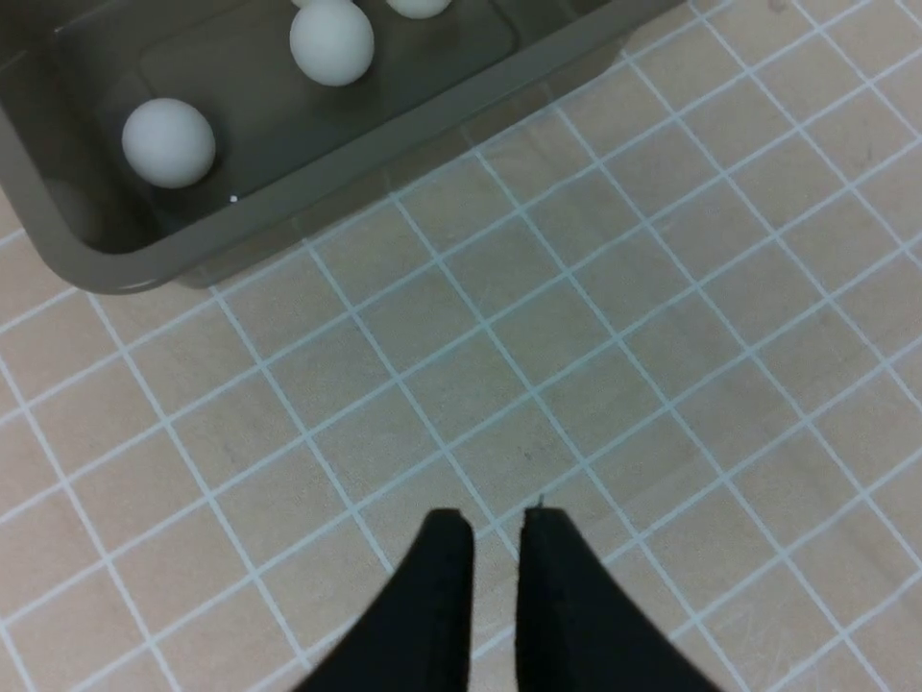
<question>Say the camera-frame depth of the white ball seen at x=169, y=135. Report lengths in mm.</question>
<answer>389 millimetres</answer>
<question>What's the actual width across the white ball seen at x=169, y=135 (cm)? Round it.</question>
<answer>4 centimetres</answer>
